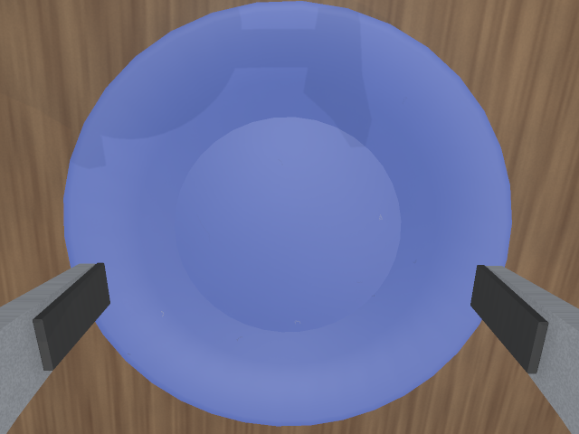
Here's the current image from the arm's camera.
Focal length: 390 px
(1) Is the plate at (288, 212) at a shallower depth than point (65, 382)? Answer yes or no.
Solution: yes
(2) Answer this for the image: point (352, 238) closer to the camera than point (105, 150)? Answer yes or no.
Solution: no
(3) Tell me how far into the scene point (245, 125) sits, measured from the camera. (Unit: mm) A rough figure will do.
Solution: From the viewpoint of this photo, point (245, 125) is 159 mm away.
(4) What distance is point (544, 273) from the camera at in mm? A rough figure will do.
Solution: In this image, the depth of point (544, 273) is roughly 183 mm.
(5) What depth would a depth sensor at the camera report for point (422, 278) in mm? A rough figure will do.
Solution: In camera coordinates, point (422, 278) has a depth of 173 mm.
